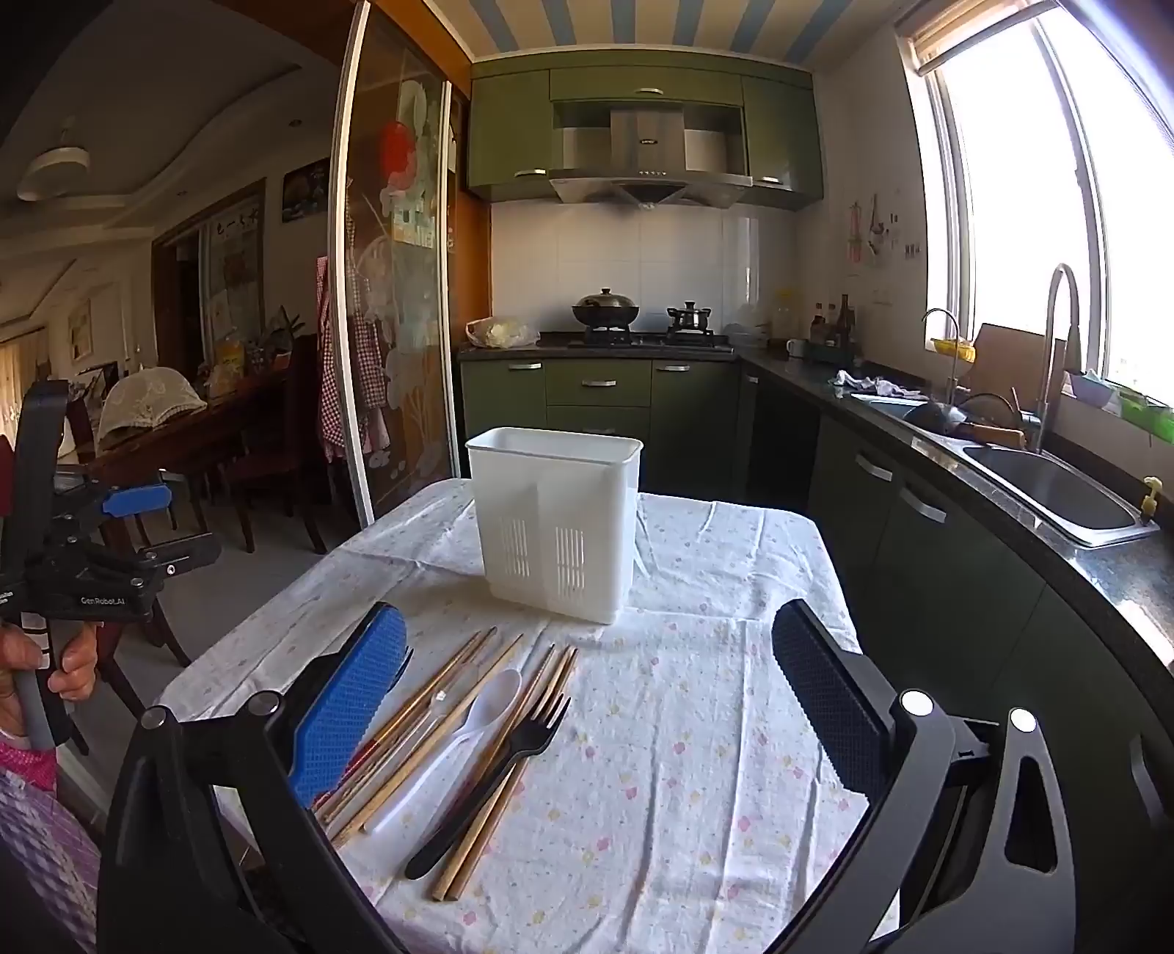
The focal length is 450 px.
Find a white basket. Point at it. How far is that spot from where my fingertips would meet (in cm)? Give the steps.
Where the fingertips would meet: at (587, 609), depth: about 12.9 cm
White basket: at (556, 494), depth: about 35.6 cm
Ahead = object depth - fingertip depth = 35.6 - 12.9 = 22.7 cm
Right of the fingertips: about -2.2 cm
Down from the fingertips: about -2.9 cm
Distance = sqrt(ahead^2 + right^2 + down^2) = sqrt(22.7^2 + (-2.2)^2 + (-2.9)^2) = 23.0 cm
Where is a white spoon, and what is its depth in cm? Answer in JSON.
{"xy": [499, 693], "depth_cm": 31.6}
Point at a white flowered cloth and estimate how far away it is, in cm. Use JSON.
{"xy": [682, 813], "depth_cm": 21.8}
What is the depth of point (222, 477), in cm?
235.5
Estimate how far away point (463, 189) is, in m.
1.841
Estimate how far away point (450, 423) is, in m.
1.979
